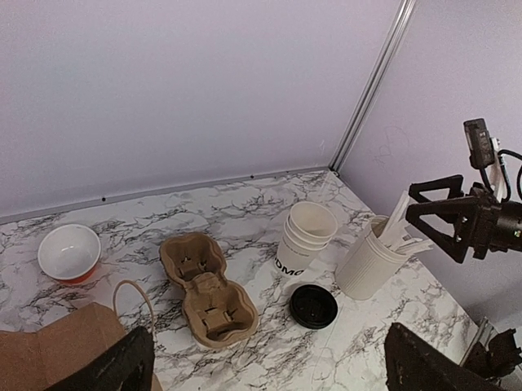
Q: Estimate how far the round black lid seen at <312, 305> sits to the left or right of the gripper tips. Tell me briefly.
A: Close to 3 in to the right.
Q: How far forward along the tool axis does the round black lid seen at <312, 305> sit relative to the gripper's fingertips? Tell me briefly.
A: 12 in from the fingertips.
